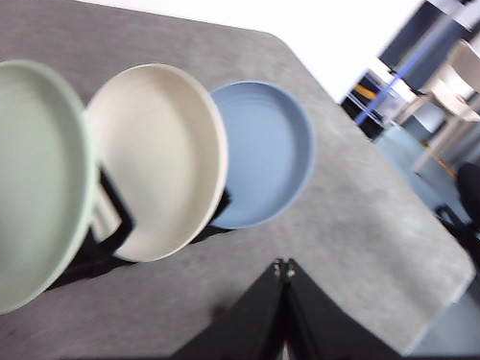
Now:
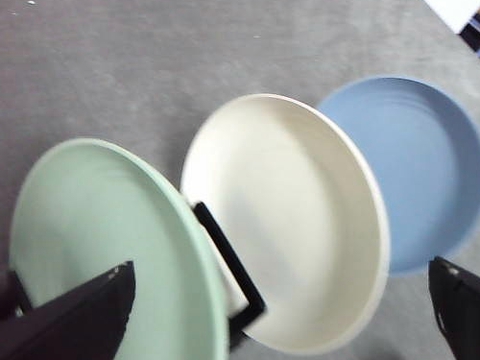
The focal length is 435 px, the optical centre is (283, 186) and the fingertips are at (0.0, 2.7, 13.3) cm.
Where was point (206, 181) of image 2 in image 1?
[99, 137]
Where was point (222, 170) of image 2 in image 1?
[113, 128]
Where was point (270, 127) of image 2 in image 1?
[152, 93]
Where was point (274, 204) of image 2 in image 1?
[151, 152]
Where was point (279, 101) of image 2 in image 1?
[160, 70]
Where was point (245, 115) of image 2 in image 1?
[133, 83]
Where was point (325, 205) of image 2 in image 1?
[188, 152]
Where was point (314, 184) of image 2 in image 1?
[181, 137]
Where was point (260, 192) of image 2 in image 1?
[142, 144]
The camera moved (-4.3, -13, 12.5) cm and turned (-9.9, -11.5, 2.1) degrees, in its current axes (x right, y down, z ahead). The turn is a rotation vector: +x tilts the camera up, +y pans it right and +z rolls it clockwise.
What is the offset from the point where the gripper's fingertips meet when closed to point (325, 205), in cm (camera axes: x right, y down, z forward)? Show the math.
Same point in image 1: (188, 152)
Lens distortion: small
Without the rotation = (188, 152) rotated by (9.9, 11.5, -2.1) degrees = (273, 78)
Disparity in y = 78 - 205 = -127 px
Pixels from centre = 78 - 186 = -108 px
Depth = (focal length * move down - pixels from centre * move ahead) / disparity = (435 * (-13) - (-108) * 12.5) / (-127) = (-5655 - (-1350)) / (-127) = -4305 / (-127) = 33.9 cm
Right of the camera = (x - centre x) * depth / focal length = (325 - 283) * 33.9 / 435 = 3.3 cm
Down from the camera = (y - centre y) * depth / focal length = (205 - 186) * 33.9 / 435 = 1.5 cm
From the fingertips = (right, down, depth) - fingertips = (3.3, 1.5, 33.9) - (0.0, 2.7, 13.3) = (3.3, -1.2, 20.6) cm
Would closing now pinch that exact spot? no
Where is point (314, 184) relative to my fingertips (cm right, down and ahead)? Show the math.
Same point in image 1: (181, 137)
Lens distortion: small
Without the rotation = (181, 137) rotated by (9.9, 11.5, -2.1) degrees = (265, 63)
Disparity in y = 63 - 184 = -121 px
Pixels from centre = 63 - 186 = -123 px
Depth = (focal length * move down - pixels from centre * move ahead) / disparity = (435 * (-13) - (-123) * 12.5) / (-121) = (-5655 - (-1537.5)) / (-121) = -4117.5 / (-121) = 34.0 cm
Right of the camera = (x - centre x) * depth / focal length = (314 - 283) * 34.0 / 435 = 2.4 cm
Down from the camera = (y - centre y) * depth / focal length = (184 - 186) * 34.0 / 435 = -0.2 cm
From the fingertips = (right, down, depth) - fingertips = (2.4, -0.2, 34.0) - (0.0, 2.7, 13.3) = (2.4, -2.9, 20.7) cm
Would closing now pinch that exact spot? no
